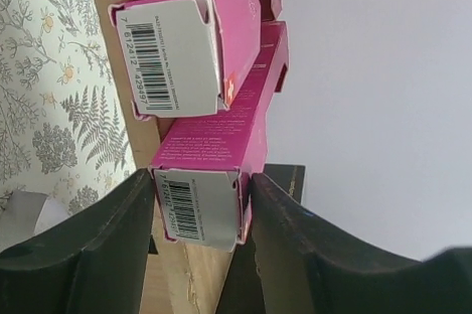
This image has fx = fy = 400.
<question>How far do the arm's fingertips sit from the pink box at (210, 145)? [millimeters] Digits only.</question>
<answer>18</answer>
